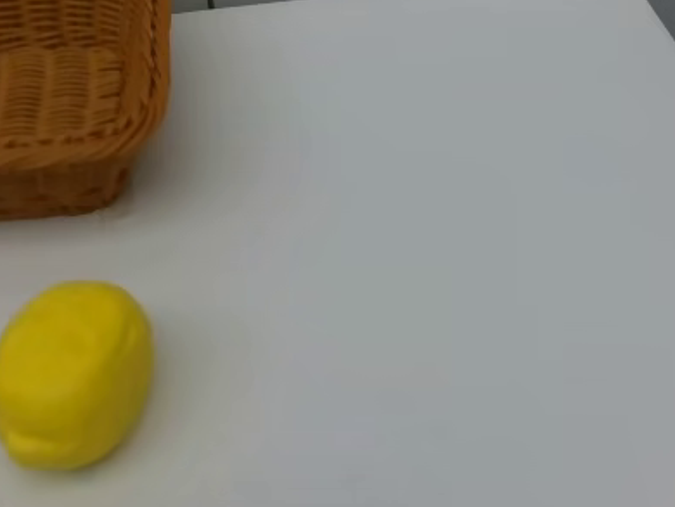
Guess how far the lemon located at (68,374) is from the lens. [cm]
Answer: 40.1 cm.
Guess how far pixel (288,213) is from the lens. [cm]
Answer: 54.2 cm.
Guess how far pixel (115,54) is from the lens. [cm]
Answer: 64.2 cm.
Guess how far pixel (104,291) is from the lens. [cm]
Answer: 43.7 cm.
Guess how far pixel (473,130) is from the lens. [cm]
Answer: 59.0 cm.
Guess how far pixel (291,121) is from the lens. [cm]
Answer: 59.9 cm.
